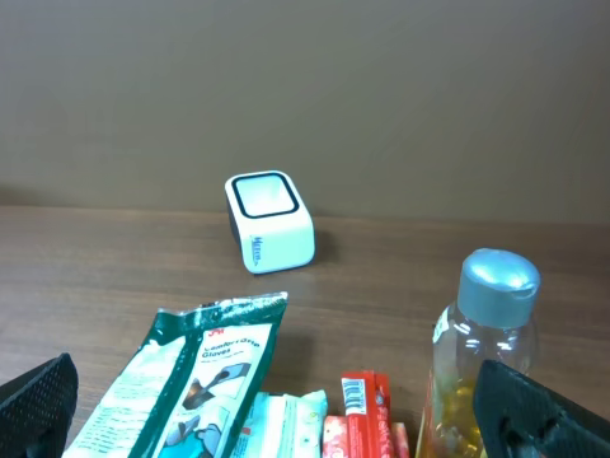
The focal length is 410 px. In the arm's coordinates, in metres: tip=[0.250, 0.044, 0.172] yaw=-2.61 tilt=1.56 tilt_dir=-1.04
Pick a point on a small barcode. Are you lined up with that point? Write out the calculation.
Small barcode: pixel (351, 383)
Going straight down, the gripper lands: below the image
Offset right in the image: about 0.047 m
Offset up in the image: about 0.144 m
Image right, in the arm's axes = (cos(yaw), sin(yaw)) = (cos(-2.61), sin(-2.61)) = (-0.862, -0.507)
Image up, in the arm's axes = (-sin(yaw), cos(yaw)) = (0.507, -0.862)
Move = offset right * image right + offset up * image up = 0.047 * (-0.862, -0.507) + 0.144 * (0.507, -0.862) = (0.032, -0.148) m
New position = tip + move = (0.250, 0.044) + (0.032, -0.148) = (0.282, -0.104) m
Length of the move = sqrt(0.032^2 + (-0.148)^2) = 0.151 m
Lined up (within 0.02 m)? 0.151 >= 0.02, so no
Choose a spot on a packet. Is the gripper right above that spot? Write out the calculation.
Packet: pixel (170, 411)
Going straight down, the gripper lands: below the image
Offset right in the image: about -0.082 m
Offset up in the image: about 0.136 m
Image right, in the arm's axes = (cos(yaw), sin(yaw)) = (cos(-2.61), sin(-2.61)) = (-0.862, -0.507)
Image up, in the arm's axes = (-sin(yaw), cos(yaw)) = (0.507, -0.862)
Move = offset right * image right + offset up * image up = -0.082 * (-0.862, -0.507) + 0.136 * (0.507, -0.862) = (0.140, -0.076) m
New position = tip + move = (0.250, 0.044) + (0.140, -0.076) = (0.390, -0.032) m
Length of the move = sqrt(0.140^2 + (-0.076)^2) = 0.159 m
Lined up (within 0.02 m)? 0.159 >= 0.02, so no
